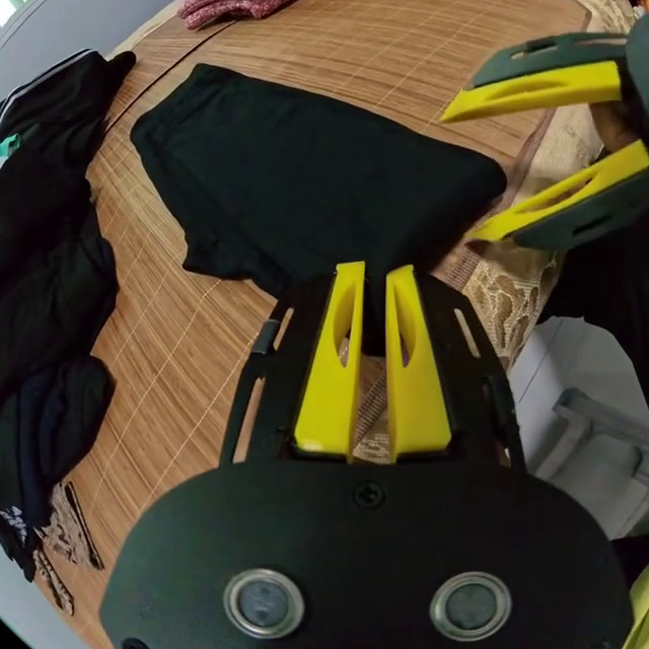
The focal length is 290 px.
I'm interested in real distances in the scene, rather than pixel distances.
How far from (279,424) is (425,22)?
494 millimetres

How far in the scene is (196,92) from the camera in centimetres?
29.8

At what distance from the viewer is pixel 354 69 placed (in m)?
0.247

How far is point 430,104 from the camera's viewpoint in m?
0.210

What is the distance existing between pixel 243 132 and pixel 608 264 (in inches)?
15.58

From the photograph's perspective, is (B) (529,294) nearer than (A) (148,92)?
Yes

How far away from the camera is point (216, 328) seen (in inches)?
9.06

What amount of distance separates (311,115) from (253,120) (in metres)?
0.073

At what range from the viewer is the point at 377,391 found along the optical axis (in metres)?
0.185

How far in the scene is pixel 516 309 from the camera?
0.585 ft

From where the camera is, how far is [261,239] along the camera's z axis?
219 mm

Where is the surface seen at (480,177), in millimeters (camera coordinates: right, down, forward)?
(112, -104, 168)

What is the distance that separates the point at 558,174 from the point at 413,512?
27.1 centimetres

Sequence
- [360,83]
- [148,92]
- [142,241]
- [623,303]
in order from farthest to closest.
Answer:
1. [148,92]
2. [142,241]
3. [360,83]
4. [623,303]

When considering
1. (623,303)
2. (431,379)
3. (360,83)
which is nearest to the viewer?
(431,379)

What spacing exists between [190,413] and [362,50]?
0.446m

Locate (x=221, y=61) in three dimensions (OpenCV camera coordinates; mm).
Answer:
(-194, -420, 331)

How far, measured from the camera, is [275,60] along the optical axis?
293 mm

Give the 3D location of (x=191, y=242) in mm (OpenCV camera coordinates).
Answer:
(-123, -69, 241)

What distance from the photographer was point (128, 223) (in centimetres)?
29.8

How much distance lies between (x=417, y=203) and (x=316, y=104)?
0.166m

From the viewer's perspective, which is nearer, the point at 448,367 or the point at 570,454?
the point at 448,367

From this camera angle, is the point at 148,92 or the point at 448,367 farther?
the point at 148,92
